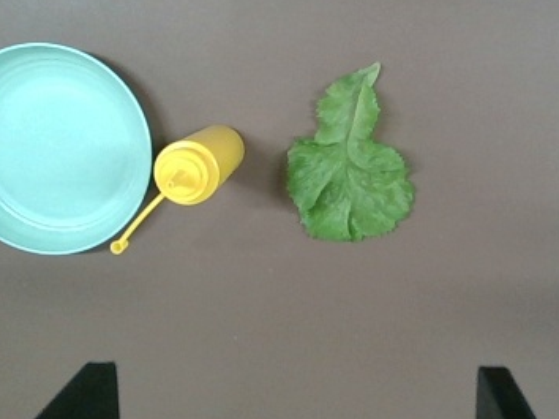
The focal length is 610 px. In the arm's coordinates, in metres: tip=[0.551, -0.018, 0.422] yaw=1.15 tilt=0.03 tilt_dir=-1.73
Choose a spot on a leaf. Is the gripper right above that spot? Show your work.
Leaf: pixel (348, 182)
Going straight down, the gripper lands at: (340, 167)
Gap right in the image ≈ 0.007 m
Gap up in the image ≈ -0.014 m
Image right, in the arm's axes = (cos(yaw), sin(yaw)) = (cos(1.15), sin(1.15)) = (0.408, 0.913)
Image up, in the arm's axes = (-sin(yaw), cos(yaw)) = (-0.913, 0.408)
Move = gap right × image right + gap up × image up = 0.007 × (0.408, 0.913) + (-0.014) × (-0.913, 0.408) = (0.016, 0.001) m
Goal = tip + move = (0.551, -0.018) + (0.016, 0.001) = (0.567, -0.017) m
Length of the move = √(0.016² + 0.001²) = 0.016 m
Lined up (within 0.02 m)? 0.016 < 0.02, so yes
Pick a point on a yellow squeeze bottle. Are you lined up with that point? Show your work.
Yellow squeeze bottle: pixel (198, 163)
Going straight down, the gripper lands at: (340, 167)
Gap right in the image ≈ -0.097 m
Gap up in the image ≈ 0.023 m
Image right, in the arm's axes = (cos(yaw), sin(yaw)) = (cos(1.15), sin(1.15)) = (0.408, 0.913)
Image up, in the arm's axes = (-sin(yaw), cos(yaw)) = (-0.913, 0.408)
Move = gap right × image right + gap up × image up = -0.097 × (0.408, 0.913) + 0.023 × (-0.913, 0.408) = (-0.061, -0.079) m
Goal = tip + move = (0.551, -0.018) + (-0.061, -0.079) = (0.490, -0.097) m
Length of the move = √((-0.061)² + (-0.079)²) = 0.100 m
Lined up (within 0.02 m)? 0.100 ≥ 0.02, so no
